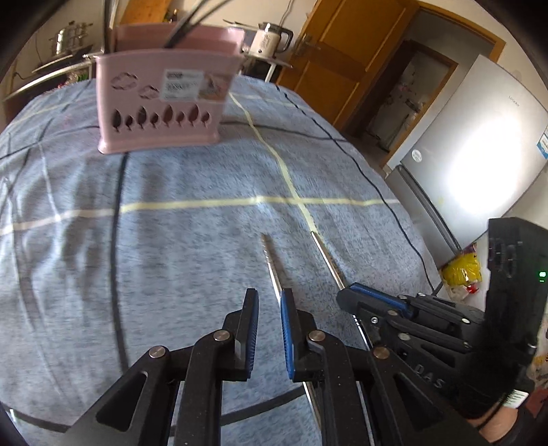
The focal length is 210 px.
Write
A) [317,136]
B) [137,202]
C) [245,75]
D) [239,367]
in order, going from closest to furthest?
[239,367]
[137,202]
[317,136]
[245,75]

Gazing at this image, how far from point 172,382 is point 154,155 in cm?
19.6

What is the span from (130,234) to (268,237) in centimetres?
10.7

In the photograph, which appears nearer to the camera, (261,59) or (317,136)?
(317,136)

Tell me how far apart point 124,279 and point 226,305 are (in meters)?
0.070

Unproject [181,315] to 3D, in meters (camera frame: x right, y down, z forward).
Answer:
(-0.055, 0.045, 0.113)

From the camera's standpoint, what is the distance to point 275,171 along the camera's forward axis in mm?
224

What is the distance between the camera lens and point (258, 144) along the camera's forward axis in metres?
0.243

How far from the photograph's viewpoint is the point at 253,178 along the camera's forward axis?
0.202m

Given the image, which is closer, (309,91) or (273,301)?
(273,301)

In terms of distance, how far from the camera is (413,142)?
1990 mm

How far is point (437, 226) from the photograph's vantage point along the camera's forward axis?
667 mm

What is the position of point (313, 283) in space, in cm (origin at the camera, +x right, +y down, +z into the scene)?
(3.3, 3.4, 16.0)

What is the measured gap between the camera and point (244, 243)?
15.9 cm

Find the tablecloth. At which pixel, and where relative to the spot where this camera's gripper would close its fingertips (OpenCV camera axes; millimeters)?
[170, 240], offset (-71, -35, 7)

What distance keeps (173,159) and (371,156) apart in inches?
120.82

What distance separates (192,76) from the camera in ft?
0.465

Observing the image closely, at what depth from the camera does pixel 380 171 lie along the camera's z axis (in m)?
2.420
